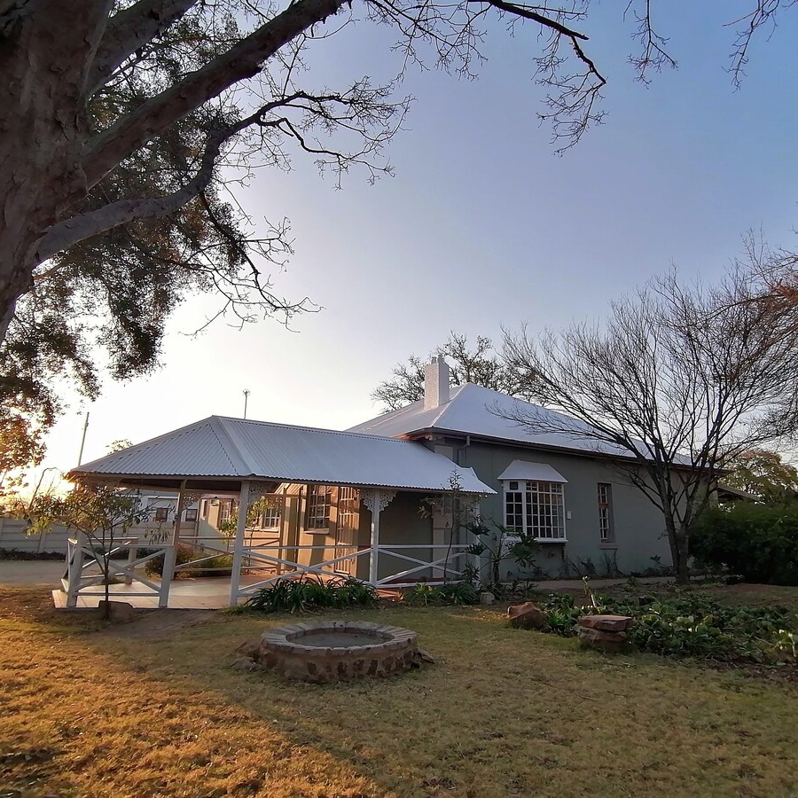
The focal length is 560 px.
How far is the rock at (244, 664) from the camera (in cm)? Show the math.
Endpoints: (231, 664), (261, 668)
Physical span ≈ 30.4 cm
Span in pixels = sqrt((261 - 231)^2 + (668 - 664)^2) = 30 px
Depth = focal length * physical span / span in pixels = 560 * 30.4 / 30 = 567.5 cm
